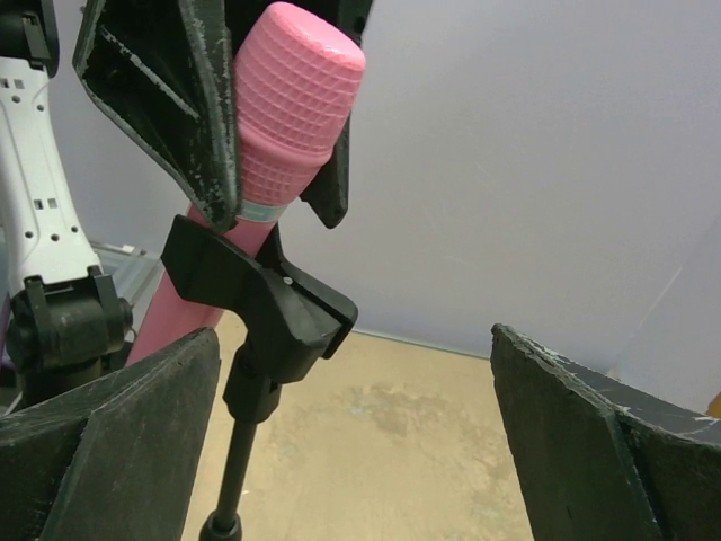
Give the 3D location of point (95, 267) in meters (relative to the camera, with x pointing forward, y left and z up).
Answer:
(0.421, 0.230, 0.002)

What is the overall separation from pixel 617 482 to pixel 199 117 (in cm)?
14.7

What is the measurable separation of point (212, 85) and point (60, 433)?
11.4 centimetres

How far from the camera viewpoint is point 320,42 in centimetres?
14.9

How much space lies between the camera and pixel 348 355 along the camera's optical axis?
2.223 feet

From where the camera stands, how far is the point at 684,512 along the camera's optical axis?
0.062m

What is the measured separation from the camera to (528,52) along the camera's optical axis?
608 millimetres

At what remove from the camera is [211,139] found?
6.07 inches

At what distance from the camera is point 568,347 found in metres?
0.830

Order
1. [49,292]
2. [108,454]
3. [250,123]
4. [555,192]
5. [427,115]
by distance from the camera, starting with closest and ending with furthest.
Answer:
[108,454], [250,123], [49,292], [427,115], [555,192]

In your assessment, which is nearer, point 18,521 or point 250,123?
point 18,521

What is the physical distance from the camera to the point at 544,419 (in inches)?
3.94

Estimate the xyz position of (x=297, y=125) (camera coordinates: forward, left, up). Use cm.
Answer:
(15.9, 2.0, 4.7)

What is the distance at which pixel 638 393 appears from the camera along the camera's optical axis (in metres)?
0.088

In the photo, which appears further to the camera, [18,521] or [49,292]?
[49,292]

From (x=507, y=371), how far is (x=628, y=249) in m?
0.730

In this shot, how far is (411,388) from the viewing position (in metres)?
0.652

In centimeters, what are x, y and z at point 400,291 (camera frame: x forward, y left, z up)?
(77.3, -6.3, -3.3)

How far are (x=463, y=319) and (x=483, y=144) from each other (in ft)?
0.939

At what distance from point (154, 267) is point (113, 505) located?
68.0 centimetres

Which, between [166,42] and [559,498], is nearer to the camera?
[559,498]

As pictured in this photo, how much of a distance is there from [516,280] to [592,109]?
265 mm

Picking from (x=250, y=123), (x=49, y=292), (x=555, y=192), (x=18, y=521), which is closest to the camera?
(x=18, y=521)
